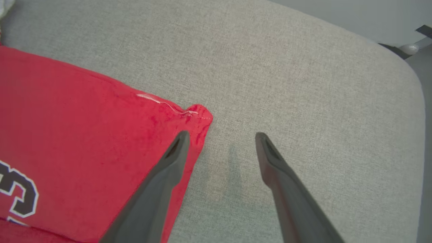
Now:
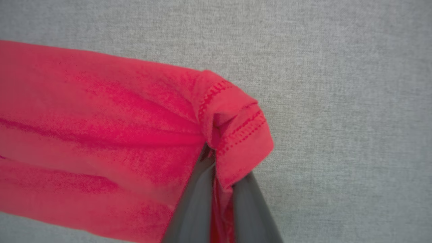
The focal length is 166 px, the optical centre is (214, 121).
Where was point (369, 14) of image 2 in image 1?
[335, 218]
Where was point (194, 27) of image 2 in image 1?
[226, 205]
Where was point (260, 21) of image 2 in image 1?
[268, 211]
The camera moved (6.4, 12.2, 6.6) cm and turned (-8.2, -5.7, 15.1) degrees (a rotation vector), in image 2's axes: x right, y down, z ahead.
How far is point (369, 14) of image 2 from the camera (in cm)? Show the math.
Match in image 1: (335, 218)
Lens distortion: too large to triangulate
Depth by eye ≈ 11.3 cm
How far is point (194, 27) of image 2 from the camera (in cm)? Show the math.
Match in image 1: (226, 205)
Lens distortion: small
With the camera's turn undone = (226, 205) rotated by (8.2, 5.7, -15.1) degrees = (259, 171)
Parallax in y = 171 - 27 = 144 px
Pixels from centre = 171 - 121 = 50 px
Depth = (focal length · move down - pixels from centre · move ahead) / parallax = (166 · 12.2 - 50 · 6.6) / 144 = (2025.2 - 330) / 144 = 1695.2 / 144 = 11.8 cm
